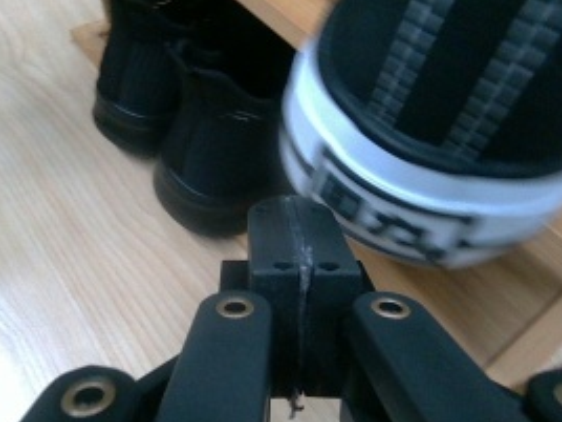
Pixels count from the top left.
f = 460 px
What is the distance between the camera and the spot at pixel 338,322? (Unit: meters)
0.08 meters
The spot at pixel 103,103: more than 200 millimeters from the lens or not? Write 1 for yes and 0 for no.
1
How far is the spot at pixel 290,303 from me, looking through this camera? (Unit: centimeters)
8 centimeters
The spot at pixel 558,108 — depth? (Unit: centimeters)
11 centimeters
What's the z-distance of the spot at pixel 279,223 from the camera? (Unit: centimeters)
10 centimeters
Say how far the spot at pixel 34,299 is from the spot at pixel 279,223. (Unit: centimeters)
25 centimeters
